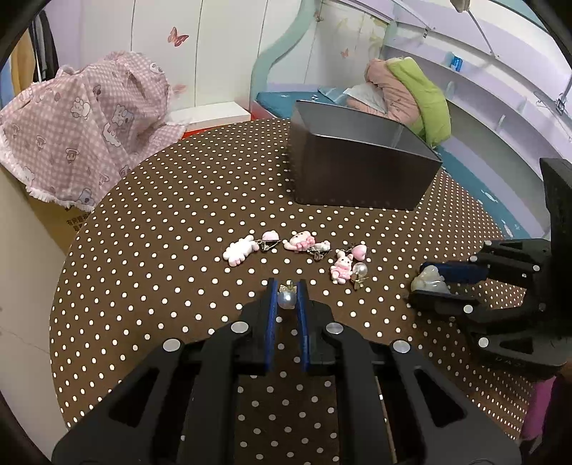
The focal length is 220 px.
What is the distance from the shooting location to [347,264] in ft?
0.492

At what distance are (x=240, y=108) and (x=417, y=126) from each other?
41.99 inches

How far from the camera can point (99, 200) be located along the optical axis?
0.515 metres

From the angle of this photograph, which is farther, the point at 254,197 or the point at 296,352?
the point at 254,197

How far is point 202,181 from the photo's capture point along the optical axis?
0.651ft

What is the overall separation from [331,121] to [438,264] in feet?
0.603

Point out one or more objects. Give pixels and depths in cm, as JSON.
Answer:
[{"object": "pearl earring", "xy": [287, 299], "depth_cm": 11.5}, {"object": "desk", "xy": [150, 272], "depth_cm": 13.0}, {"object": "grey box", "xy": [361, 168], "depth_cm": 16.8}]

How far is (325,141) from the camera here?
14.8cm

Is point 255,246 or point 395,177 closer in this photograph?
point 255,246

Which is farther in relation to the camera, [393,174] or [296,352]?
[393,174]

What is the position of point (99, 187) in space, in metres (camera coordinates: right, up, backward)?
(-0.578, 0.133, -0.487)

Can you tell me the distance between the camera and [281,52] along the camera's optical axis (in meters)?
1.093

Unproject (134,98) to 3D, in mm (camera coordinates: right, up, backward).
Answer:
(-581, 508, -576)

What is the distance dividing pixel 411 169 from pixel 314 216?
0.101 metres

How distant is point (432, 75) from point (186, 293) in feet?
6.258

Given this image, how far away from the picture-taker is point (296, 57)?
116.7 cm

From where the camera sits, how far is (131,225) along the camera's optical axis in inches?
5.96

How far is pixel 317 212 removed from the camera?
191 millimetres
